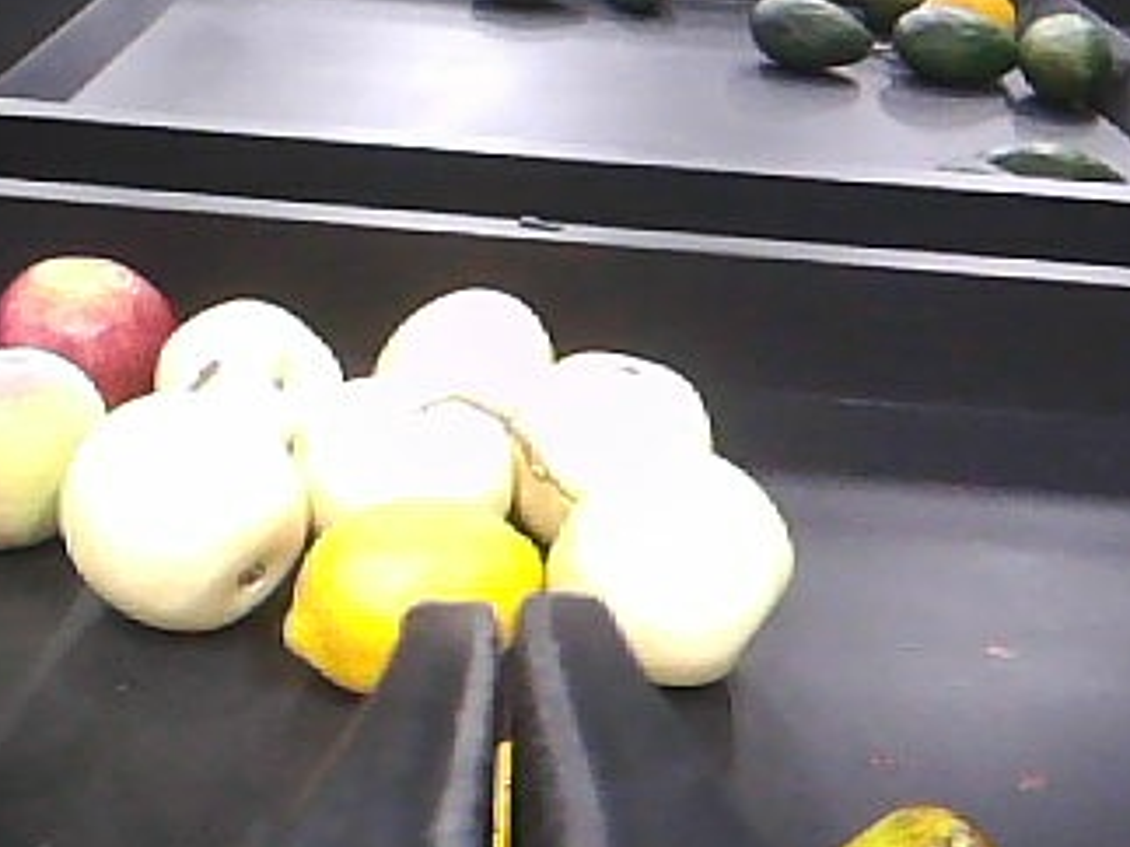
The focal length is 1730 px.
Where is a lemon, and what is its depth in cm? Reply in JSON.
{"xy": [390, 558], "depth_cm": 57.3}
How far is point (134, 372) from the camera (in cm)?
73.6
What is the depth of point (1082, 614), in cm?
66.9
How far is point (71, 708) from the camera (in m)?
0.58
